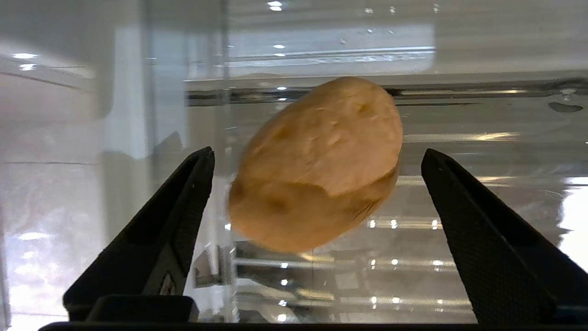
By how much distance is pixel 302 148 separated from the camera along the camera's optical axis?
11.3 cm

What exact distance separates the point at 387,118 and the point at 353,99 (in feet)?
0.051

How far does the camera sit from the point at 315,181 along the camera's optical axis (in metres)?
0.114

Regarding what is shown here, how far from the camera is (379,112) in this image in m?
0.118

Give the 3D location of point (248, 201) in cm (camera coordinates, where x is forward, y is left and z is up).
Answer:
(12.1, 1.9, -1.4)

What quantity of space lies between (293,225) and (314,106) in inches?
1.89

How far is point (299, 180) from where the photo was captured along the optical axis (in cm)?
11.4

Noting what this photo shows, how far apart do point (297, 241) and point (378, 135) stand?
54 mm

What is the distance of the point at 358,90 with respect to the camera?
11.9cm

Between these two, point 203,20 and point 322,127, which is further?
point 203,20

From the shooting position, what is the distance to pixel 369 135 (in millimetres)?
115

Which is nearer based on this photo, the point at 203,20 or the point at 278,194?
the point at 278,194

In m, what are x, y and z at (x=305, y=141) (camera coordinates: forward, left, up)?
(0.113, -0.004, 0.009)

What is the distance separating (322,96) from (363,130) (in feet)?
0.070

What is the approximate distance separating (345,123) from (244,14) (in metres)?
0.104

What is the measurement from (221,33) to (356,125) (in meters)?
0.112

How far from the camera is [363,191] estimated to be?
0.384 feet

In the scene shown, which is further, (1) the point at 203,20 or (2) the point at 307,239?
(1) the point at 203,20

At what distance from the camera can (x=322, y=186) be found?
0.375 feet

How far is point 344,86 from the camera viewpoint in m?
0.121

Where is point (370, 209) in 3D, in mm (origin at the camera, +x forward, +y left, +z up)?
(121, -30, -17)
